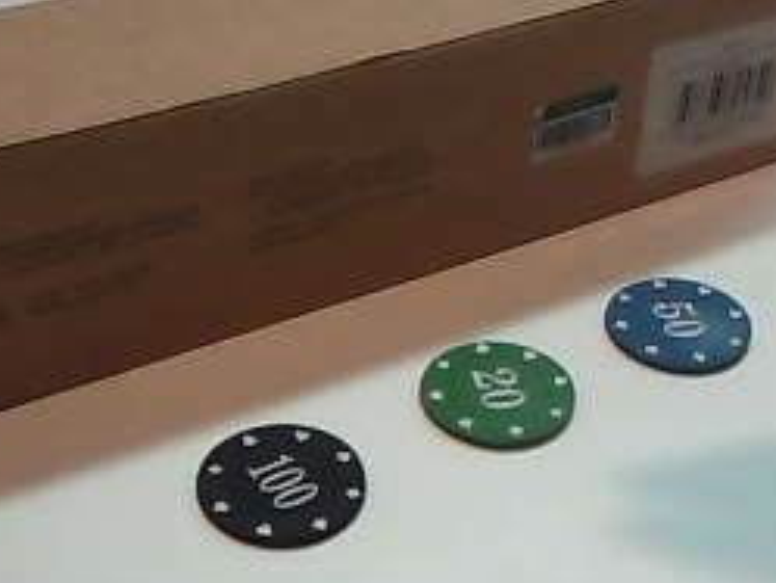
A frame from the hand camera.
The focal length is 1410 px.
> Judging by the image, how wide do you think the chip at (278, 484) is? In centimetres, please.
3.8 centimetres.
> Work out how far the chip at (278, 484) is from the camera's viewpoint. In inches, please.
12.6 inches.
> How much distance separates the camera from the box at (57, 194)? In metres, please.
0.310 metres.
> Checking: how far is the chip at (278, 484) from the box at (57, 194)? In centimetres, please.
8.0 centimetres.
